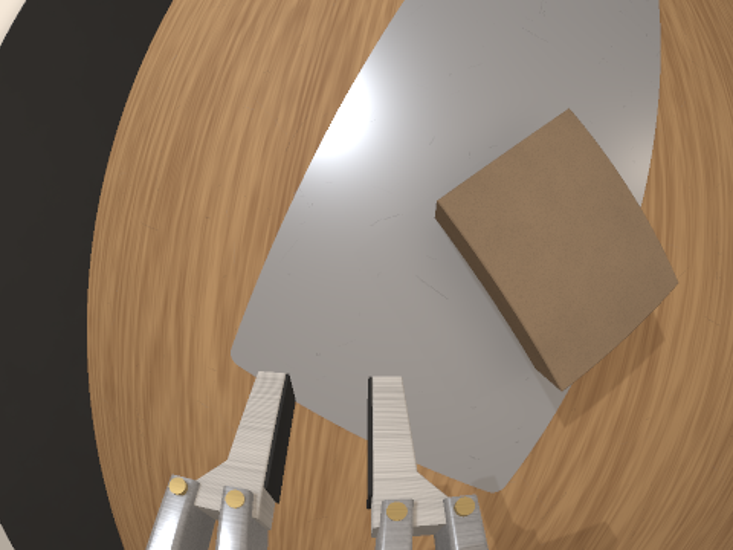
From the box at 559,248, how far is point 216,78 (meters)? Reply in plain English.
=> About 0.303 meters.
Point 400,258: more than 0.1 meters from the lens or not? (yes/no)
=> yes
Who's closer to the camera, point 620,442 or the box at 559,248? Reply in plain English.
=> The box at 559,248 is closer to the camera.
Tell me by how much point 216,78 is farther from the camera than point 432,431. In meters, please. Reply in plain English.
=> It's 0.039 meters deeper.
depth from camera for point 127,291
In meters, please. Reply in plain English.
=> I'd say 0.257 meters.
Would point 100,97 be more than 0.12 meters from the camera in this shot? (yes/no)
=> yes
